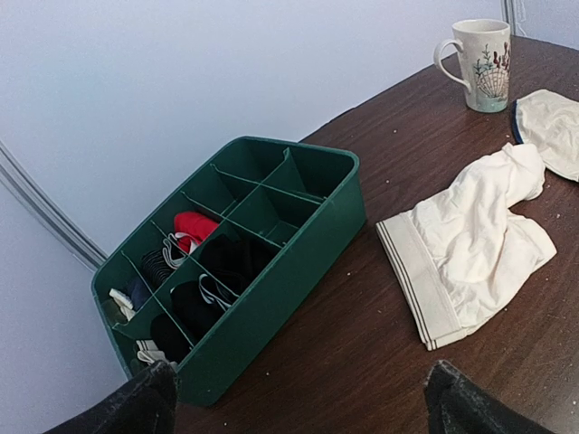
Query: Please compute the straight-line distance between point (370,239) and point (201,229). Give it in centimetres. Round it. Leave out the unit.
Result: 20
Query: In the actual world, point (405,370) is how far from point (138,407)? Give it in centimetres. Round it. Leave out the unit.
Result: 22
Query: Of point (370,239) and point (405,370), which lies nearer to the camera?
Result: point (405,370)
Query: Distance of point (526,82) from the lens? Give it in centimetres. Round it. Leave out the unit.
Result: 43
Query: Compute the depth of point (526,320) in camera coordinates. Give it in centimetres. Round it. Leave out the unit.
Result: 20
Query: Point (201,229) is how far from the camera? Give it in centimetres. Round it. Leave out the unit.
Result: 37
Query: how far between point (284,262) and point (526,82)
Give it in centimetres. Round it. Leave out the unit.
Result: 57
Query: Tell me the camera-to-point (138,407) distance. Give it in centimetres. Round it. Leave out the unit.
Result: 7
